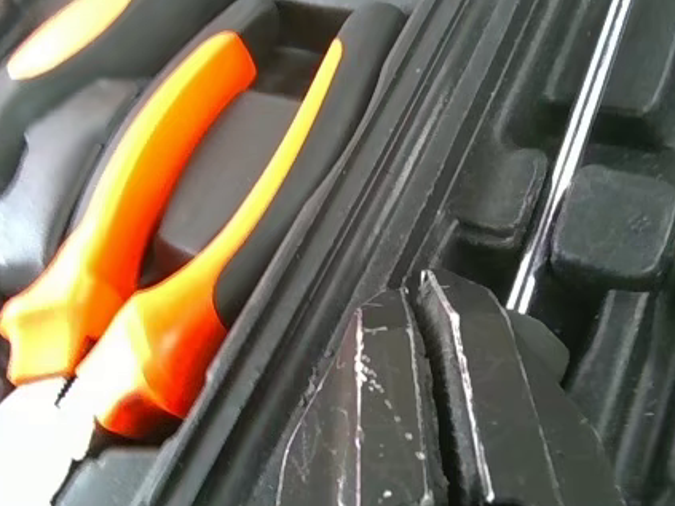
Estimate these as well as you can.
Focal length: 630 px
For this photo, is the spot at pixel (x=86, y=304) or the spot at pixel (x=144, y=66) closer to the camera?
spot at pixel (x=86, y=304)

For this photo, is the spot at pixel (x=412, y=353) or the spot at pixel (x=639, y=16) closer to the camera?
spot at pixel (x=412, y=353)

how far between the spot at pixel (x=86, y=304) and the spot at pixel (x=476, y=131)
Report lengths in inches. Leave out the unit.
3.0

Give me the range from the camera to the spot at pixel (x=576, y=284). Report lengths in inches. Leave out the unit.
3.8

Give me the depth of the spot at pixel (x=476, y=131). Report lengths in inches. Leave out the unit.
4.4

